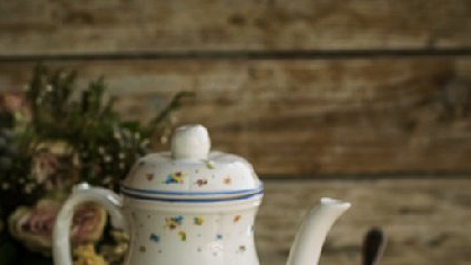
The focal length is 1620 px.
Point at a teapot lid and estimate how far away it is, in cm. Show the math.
Pixel: (192, 173)
Edge pixels: (129, 173), (255, 173)
Size in pixels = 255 - 129 = 126 px
Physical size: about 8.3 cm
Depth = focal length * physical size / size in pixels = 1620 * 8.3 / 126 = 106.7 cm
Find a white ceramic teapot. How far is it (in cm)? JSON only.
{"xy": [186, 261], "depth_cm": 107.1}
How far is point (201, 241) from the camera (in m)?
1.071
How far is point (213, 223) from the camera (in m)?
1.068
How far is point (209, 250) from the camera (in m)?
1.072
